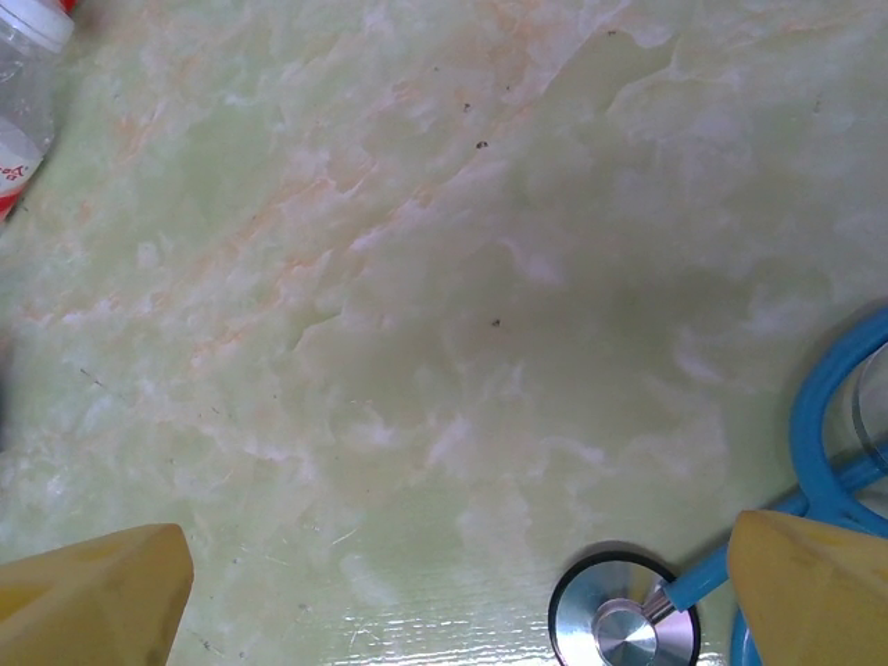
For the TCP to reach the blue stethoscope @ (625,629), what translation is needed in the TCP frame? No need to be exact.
2 inches right; 3 inches down; 2 inches forward.
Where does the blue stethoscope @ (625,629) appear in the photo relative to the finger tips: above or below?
Below.
